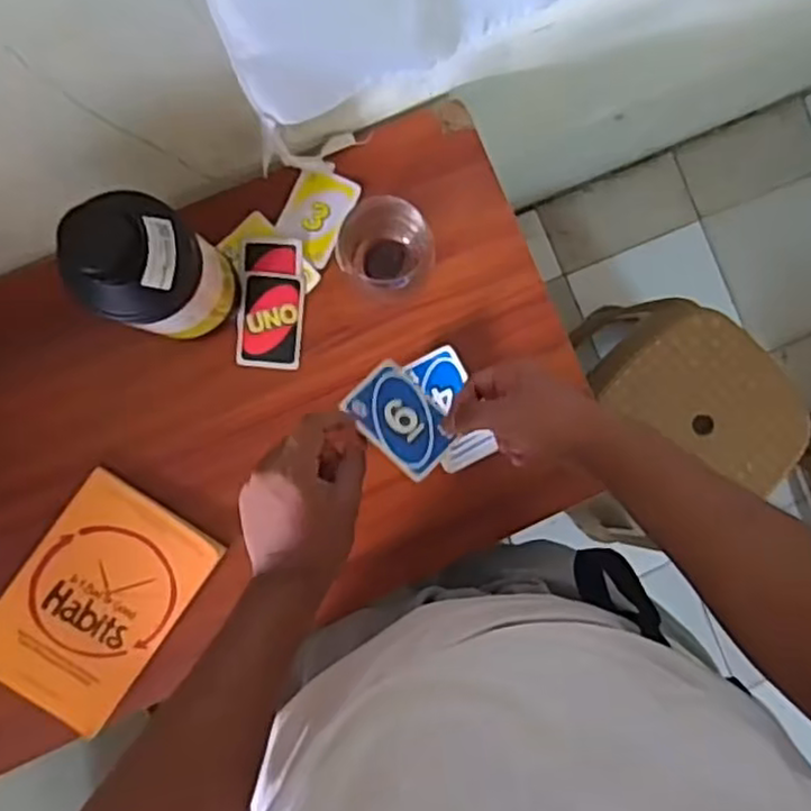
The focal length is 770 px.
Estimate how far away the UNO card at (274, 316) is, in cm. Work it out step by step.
Endpoints: (270, 275), (270, 369)
Actual size ~ 8.7 cm
Apparent size = 369 - 275 = 94 px
Distance = focal length * actual size / apparent size = 770 * 8.7 / 94 = 71.3 cm
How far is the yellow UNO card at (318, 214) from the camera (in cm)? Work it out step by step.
Endpoints: (345, 177), (306, 259)
Actual size ~ 8.5 cm
Apparent size = sqrt((345 - 306)**2 + (259 - 177)**2) = 91 px
Distance = focal length * actual size / apparent size = 770 * 8.5 / 91 = 71.9 cm
